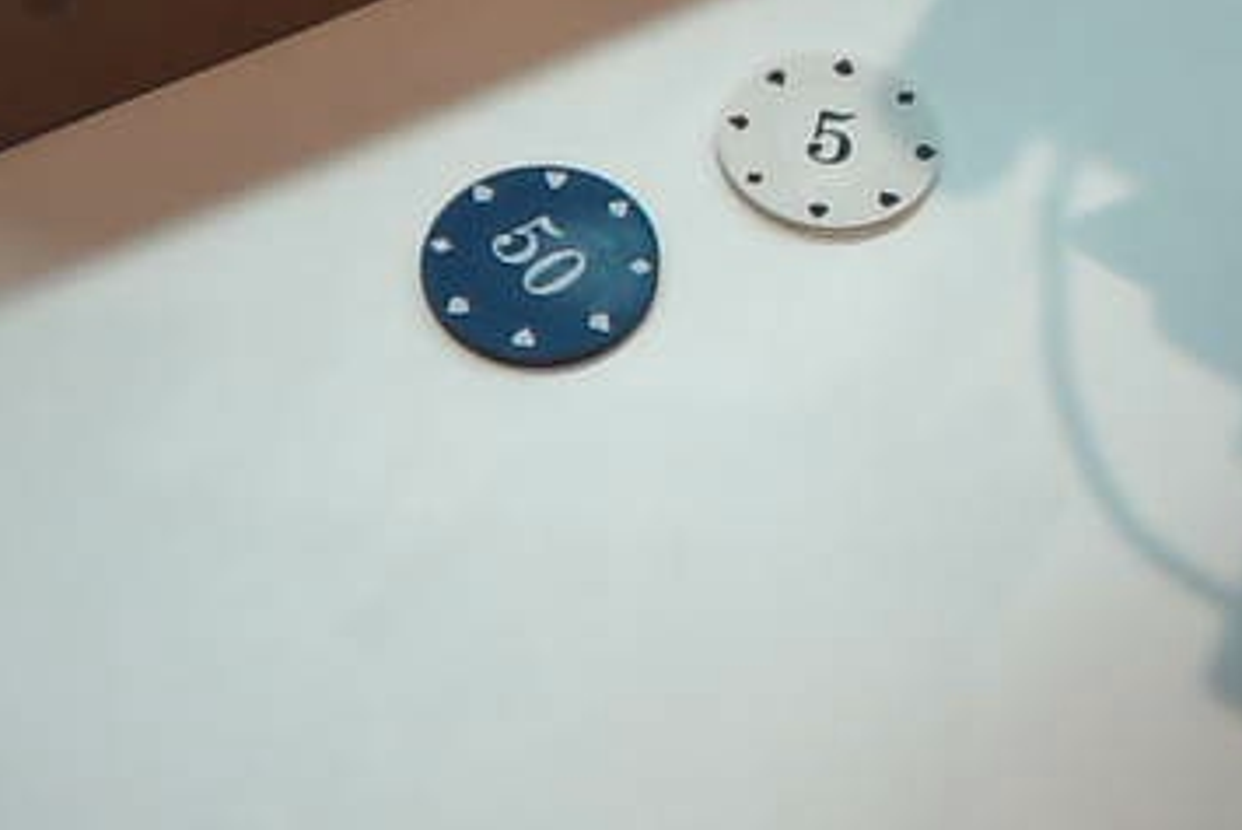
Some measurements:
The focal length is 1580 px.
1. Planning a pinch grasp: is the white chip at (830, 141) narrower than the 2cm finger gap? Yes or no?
no
